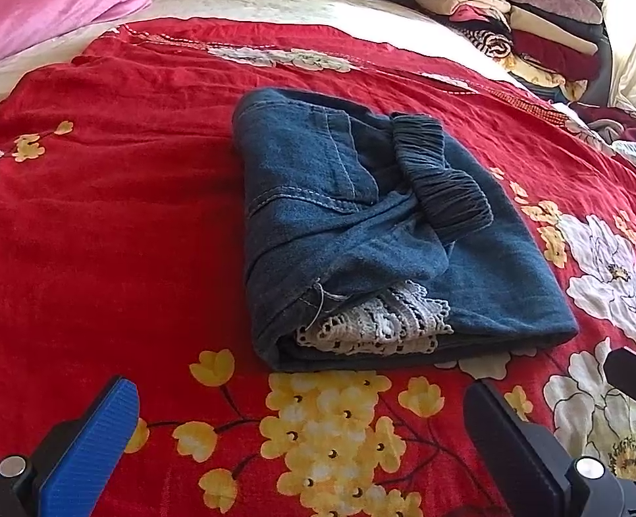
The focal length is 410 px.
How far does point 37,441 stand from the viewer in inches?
4.71

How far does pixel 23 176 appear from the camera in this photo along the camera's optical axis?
21.6 cm

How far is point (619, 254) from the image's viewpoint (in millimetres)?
312

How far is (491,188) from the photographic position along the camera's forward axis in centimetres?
26.4

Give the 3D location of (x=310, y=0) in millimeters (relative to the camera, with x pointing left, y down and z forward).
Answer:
(17, -883, 1181)

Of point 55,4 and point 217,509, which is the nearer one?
point 217,509

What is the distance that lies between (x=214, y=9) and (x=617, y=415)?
40.65 inches

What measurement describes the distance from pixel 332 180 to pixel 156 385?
122 millimetres

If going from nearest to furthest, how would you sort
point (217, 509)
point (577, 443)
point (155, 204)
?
point (217, 509) → point (577, 443) → point (155, 204)

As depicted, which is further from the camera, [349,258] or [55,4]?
[55,4]

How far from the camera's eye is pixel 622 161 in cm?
52.5

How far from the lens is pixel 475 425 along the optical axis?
0.102 meters

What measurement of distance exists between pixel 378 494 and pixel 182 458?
8.1cm

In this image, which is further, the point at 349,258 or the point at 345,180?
the point at 345,180

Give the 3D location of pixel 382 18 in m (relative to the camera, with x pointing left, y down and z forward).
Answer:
(-0.208, -0.756, 1.101)

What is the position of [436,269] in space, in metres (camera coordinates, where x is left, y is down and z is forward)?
(-0.051, 0.005, 0.167)

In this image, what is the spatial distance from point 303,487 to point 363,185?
0.454 ft

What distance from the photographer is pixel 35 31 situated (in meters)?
0.478

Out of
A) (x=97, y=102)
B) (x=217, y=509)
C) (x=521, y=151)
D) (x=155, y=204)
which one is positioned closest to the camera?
(x=217, y=509)

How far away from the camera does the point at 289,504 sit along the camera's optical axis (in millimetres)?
136

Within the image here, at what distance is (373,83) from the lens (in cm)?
46.4

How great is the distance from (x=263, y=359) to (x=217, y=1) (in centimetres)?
112.6

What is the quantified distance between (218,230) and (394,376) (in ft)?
0.399
